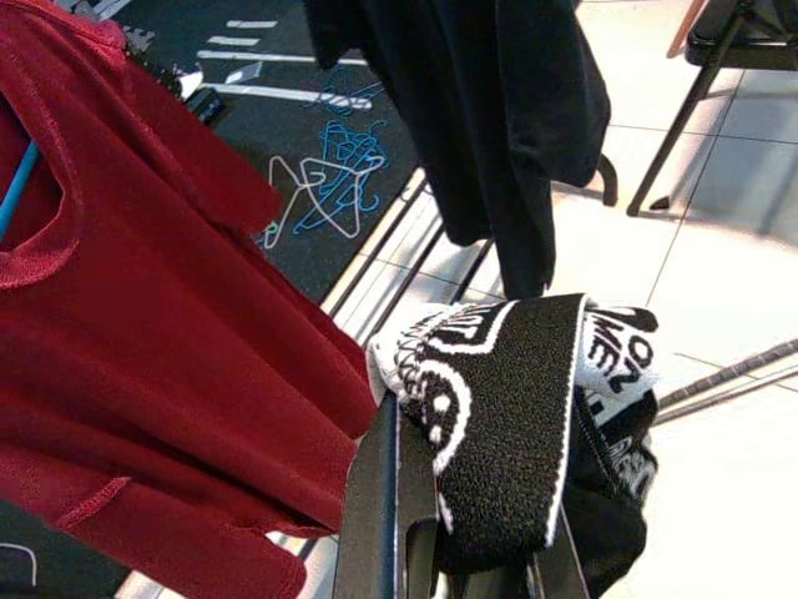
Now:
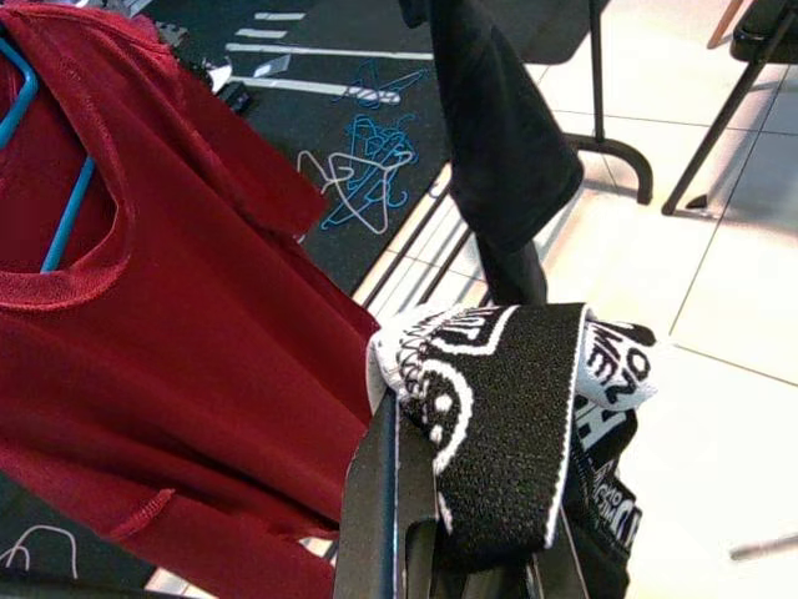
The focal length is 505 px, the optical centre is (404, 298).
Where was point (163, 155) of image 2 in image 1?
[113, 144]
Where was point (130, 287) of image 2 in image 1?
[75, 274]
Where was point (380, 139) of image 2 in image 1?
[352, 144]
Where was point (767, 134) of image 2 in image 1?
[724, 138]
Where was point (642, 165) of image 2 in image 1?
[607, 168]
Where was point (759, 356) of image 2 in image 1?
[720, 351]
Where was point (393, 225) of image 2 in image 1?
[365, 228]
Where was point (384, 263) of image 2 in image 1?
[355, 267]
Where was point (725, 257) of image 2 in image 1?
[686, 256]
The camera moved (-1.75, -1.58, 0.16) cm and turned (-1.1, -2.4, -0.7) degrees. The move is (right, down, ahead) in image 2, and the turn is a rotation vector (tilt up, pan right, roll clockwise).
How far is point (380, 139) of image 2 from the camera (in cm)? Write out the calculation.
Same point in image 1: (352, 144)
Lens distortion: small
With the camera's turn undone = (352, 144) rotated by (1.1, 2.4, 0.7) degrees = (375, 133)
Disparity in y = 133 − 139 = -6 px, too small to triangulate
Estimated depth ≈ 152.6 cm
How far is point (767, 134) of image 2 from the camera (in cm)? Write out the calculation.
Same point in image 1: (724, 138)
Lens distortion: small
With the camera's turn undone = (724, 138) rotated by (1.1, 2.4, 0.7) degrees = (759, 127)
Disparity in x = 759 − 767 = -8 px, too small to triangulate
Estimated depth ≈ 110.8 cm
